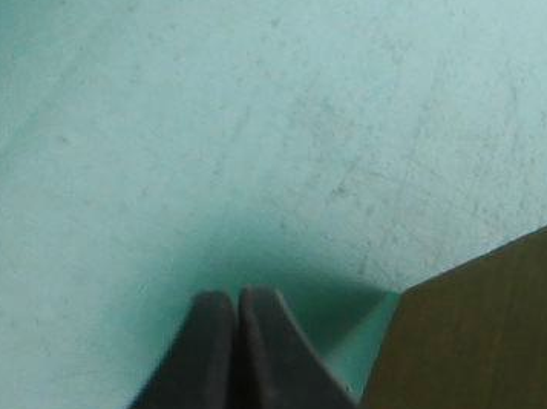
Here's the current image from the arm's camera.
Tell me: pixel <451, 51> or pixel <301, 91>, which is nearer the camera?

pixel <301, 91>

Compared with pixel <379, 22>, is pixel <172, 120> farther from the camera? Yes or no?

no

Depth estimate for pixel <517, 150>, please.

41.4 centimetres

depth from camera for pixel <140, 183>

27.2 centimetres

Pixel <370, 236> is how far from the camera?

33.9 centimetres

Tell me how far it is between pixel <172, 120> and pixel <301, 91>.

6.8 centimetres

